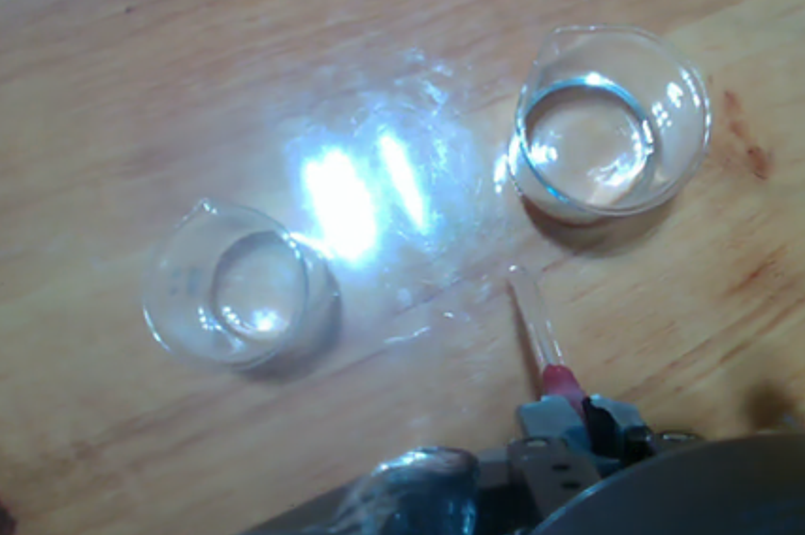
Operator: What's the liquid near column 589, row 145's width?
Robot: roughly 69 millimeters
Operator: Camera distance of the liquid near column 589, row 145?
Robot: Its depth is about 451 millimeters.
